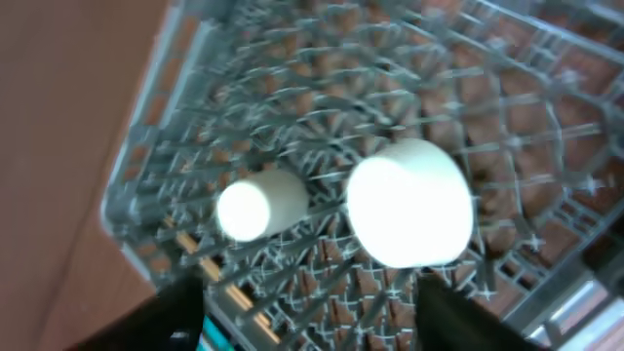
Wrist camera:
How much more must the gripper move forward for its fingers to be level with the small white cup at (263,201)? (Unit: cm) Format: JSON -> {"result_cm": 19.5}
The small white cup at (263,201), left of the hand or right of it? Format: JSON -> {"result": "left"}
